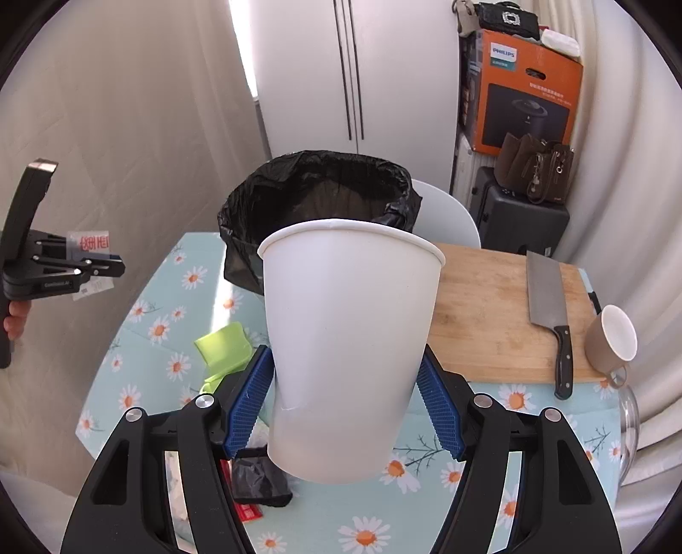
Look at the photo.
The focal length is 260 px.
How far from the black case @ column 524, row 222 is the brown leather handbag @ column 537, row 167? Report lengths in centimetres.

21.3 cm.

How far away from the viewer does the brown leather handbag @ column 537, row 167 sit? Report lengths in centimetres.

62.5 cm.

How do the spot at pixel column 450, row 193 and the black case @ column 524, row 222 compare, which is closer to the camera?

The black case @ column 524, row 222.

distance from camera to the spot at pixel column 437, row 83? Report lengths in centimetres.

86.3 cm.

